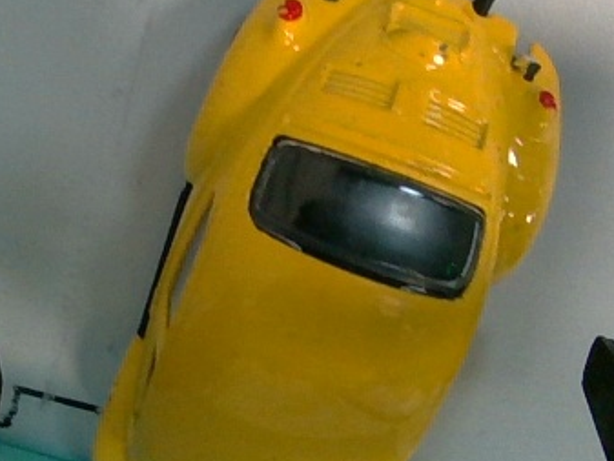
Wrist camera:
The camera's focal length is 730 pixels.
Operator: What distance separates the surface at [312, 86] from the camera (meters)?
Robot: About 0.084 meters from the camera.
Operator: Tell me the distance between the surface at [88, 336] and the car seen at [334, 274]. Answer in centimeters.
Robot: That's roughly 7.5 centimeters.
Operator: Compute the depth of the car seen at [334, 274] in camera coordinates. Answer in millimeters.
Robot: The car seen at [334, 274] sits about 86 millimeters away.
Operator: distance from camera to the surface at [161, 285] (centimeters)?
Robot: I'd estimate 10.0 centimeters.
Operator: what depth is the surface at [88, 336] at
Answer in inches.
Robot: The camera is 5.6 inches from the surface at [88, 336].
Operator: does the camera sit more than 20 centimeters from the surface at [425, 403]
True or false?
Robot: False.
